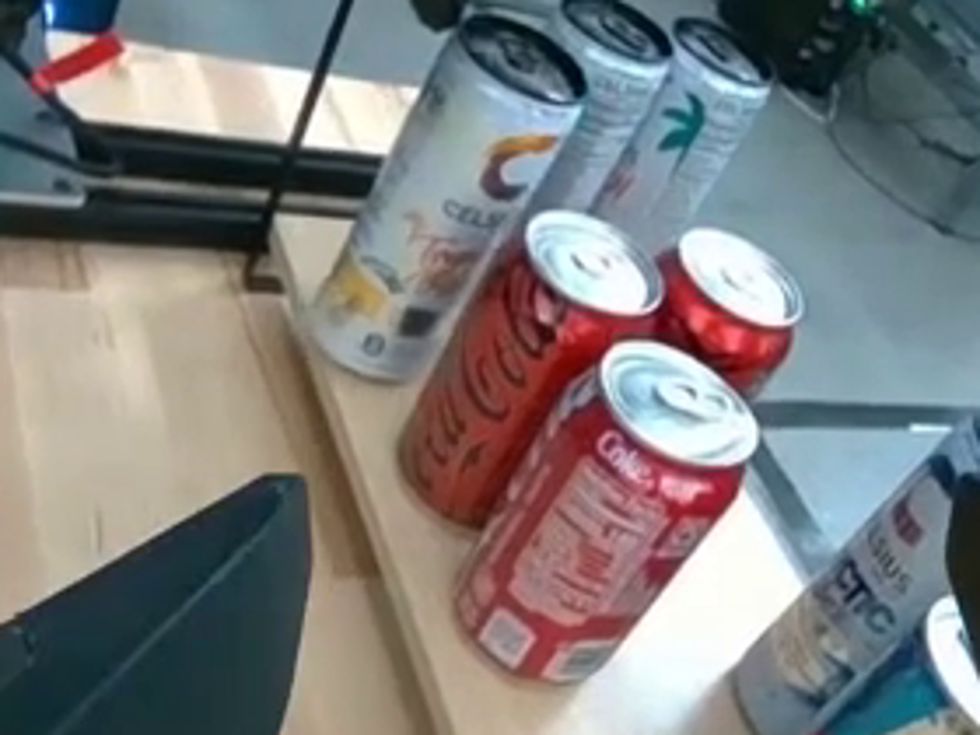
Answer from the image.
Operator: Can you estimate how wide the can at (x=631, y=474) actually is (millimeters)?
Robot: 62 mm.
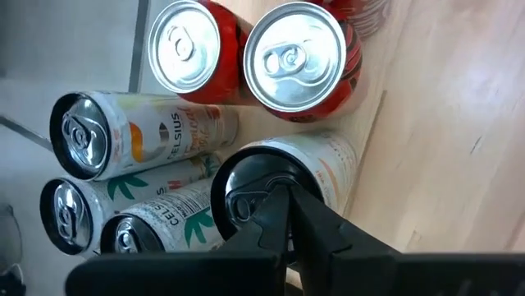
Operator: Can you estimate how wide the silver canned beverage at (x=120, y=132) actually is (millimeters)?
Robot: 51 mm.
